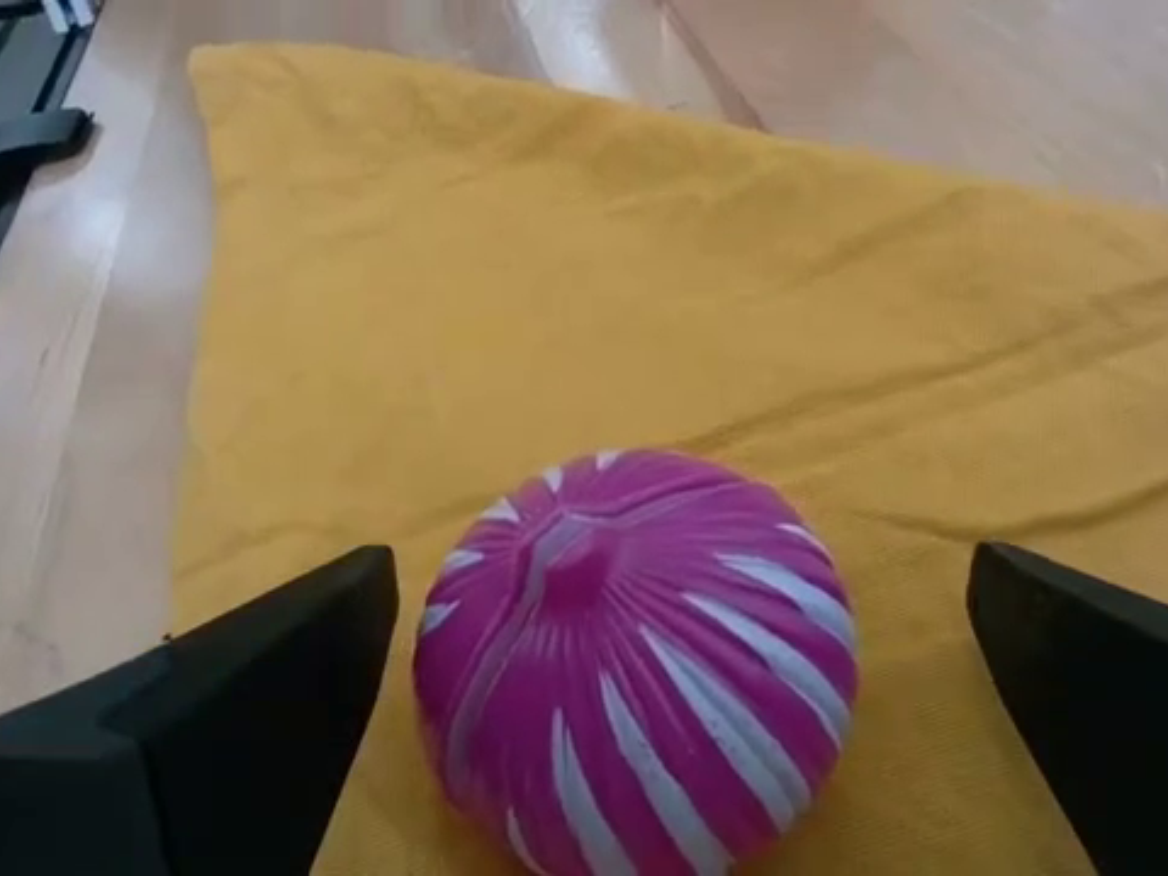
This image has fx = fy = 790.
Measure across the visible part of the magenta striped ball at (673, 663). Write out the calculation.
True size ≈ 5.2 cm
Edges: (414, 663), (855, 663)
Size in the image = 855 - 414 = 441 px
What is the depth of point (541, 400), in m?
0.15
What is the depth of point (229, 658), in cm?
7.1
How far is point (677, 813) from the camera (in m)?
0.08
